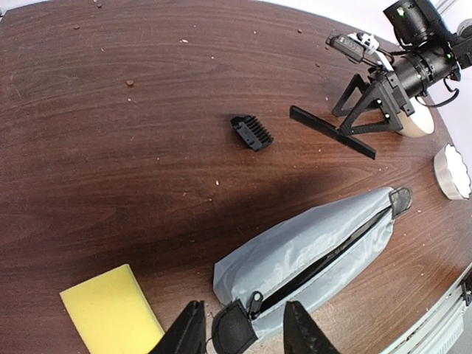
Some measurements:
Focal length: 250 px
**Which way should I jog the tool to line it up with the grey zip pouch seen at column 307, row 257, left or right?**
right

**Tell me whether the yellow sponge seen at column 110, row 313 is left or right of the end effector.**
left

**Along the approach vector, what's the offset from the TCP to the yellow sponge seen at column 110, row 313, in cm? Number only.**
4.7

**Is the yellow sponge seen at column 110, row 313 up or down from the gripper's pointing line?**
down

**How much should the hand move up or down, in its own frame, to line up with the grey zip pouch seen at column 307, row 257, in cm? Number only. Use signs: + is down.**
3.4

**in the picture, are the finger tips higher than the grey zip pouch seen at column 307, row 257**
no

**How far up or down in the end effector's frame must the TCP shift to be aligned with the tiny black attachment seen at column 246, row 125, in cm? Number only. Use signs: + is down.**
-2.7

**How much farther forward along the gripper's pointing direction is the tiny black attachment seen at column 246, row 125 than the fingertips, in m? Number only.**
0.249

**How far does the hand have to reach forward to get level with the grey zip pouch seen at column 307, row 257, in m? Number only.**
0.074

